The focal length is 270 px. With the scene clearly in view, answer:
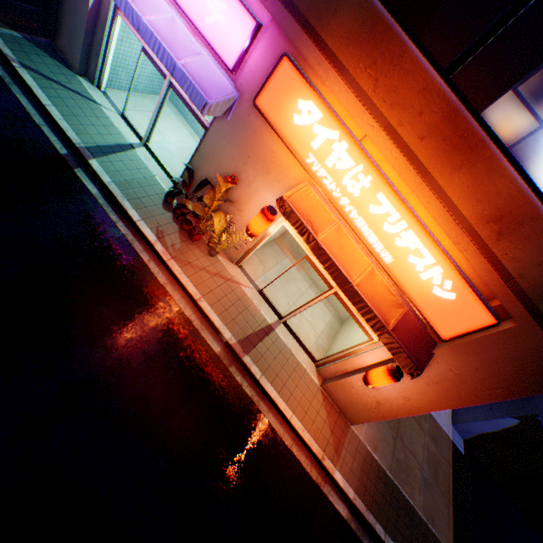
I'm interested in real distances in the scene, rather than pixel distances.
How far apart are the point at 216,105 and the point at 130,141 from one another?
4147 mm

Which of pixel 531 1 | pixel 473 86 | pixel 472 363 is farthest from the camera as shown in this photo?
pixel 472 363

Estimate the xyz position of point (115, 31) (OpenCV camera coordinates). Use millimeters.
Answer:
(-4588, -7062, 8000)

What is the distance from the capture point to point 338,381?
8258 millimetres

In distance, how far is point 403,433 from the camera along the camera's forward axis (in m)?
10.1

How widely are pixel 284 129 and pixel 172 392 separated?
6.53 metres

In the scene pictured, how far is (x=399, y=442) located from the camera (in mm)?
9727

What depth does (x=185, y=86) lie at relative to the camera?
6348 mm

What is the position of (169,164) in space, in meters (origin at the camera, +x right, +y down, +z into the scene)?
(-3.58, -3.76, 9.51)

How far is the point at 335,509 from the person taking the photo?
7.17 metres

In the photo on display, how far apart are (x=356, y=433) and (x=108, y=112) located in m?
13.2

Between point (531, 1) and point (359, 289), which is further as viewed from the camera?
point (359, 289)

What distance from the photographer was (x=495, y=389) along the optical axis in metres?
6.01

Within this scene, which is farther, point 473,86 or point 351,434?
point 351,434

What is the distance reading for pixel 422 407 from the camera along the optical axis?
7.12 metres

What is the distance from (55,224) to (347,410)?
9.49 m

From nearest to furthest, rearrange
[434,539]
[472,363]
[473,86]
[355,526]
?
[473,86], [472,363], [355,526], [434,539]

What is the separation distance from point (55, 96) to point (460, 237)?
11249mm

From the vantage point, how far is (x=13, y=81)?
7.54m

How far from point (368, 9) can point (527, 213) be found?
4416 mm

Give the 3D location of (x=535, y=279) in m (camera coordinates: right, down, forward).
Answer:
(4.78, 0.15, 4.91)

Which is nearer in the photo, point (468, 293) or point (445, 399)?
point (468, 293)

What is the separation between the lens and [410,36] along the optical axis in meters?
4.61
